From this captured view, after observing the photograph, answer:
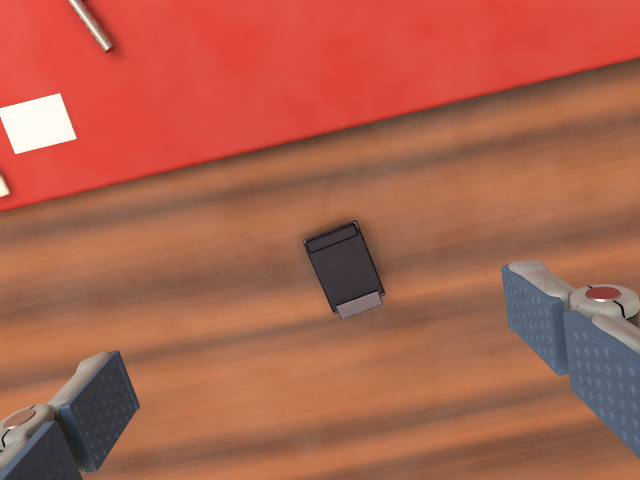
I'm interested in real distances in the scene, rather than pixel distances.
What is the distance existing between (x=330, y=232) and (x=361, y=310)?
5.1cm

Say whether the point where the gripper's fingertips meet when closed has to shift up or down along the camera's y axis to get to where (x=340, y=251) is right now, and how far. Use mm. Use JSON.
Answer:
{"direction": "up", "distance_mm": 29}

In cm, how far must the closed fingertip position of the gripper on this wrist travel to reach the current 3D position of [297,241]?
11.0

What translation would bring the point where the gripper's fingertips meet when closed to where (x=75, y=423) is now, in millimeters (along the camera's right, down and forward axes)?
(-70, 19, -30)

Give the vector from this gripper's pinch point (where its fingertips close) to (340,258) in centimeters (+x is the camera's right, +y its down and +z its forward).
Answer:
(1.4, -2.5, 10.0)

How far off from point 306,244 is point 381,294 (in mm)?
55

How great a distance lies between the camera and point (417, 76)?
242mm

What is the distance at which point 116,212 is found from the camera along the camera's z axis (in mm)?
267

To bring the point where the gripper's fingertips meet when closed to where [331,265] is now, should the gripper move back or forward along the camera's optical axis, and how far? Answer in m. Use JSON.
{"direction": "forward", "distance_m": 0.101}

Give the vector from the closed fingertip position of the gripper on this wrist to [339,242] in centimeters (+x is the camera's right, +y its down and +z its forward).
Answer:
(1.3, -3.4, 9.5)

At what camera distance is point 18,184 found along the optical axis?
0.839ft

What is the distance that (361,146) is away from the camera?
258 millimetres

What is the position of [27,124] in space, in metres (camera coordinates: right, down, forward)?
(-0.154, -0.061, 0.246)

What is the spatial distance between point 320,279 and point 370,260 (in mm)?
31

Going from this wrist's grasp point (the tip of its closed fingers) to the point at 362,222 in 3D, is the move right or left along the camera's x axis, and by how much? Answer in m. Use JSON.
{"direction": "right", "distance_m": 0.027}

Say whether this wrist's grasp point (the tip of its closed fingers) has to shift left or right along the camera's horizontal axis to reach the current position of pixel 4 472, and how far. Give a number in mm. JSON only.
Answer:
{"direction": "left", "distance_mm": 73}

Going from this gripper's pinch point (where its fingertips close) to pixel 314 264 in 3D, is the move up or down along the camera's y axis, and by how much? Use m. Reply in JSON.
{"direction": "up", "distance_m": 0.021}

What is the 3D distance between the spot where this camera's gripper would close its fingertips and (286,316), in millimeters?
118

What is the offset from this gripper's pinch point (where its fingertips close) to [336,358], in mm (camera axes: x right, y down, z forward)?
(13, 39, 124)

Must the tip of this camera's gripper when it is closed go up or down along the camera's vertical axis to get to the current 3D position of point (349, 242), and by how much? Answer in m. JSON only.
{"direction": "up", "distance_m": 0.034}
